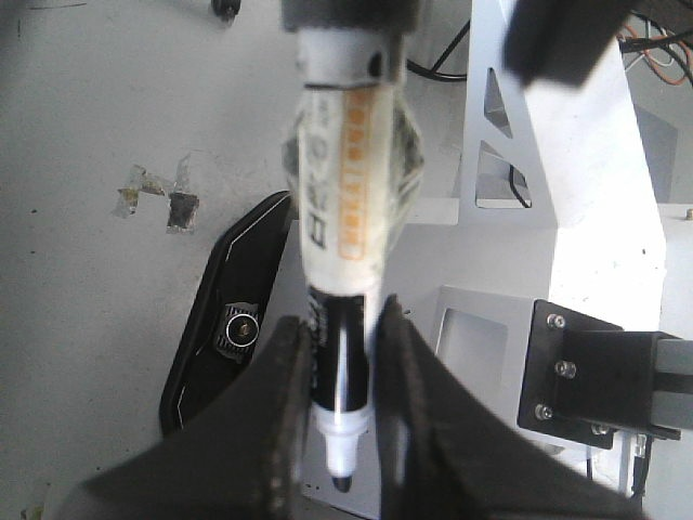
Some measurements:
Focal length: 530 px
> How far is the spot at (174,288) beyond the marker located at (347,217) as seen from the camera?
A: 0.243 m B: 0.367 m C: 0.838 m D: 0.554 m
C
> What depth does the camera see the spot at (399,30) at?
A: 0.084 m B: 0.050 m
A
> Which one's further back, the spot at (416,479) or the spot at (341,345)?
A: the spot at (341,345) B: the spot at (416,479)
A
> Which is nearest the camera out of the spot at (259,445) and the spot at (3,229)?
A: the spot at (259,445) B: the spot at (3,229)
A
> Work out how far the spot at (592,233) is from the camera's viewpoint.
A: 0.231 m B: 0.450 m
B
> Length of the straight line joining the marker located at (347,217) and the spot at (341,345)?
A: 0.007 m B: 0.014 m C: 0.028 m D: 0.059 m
C
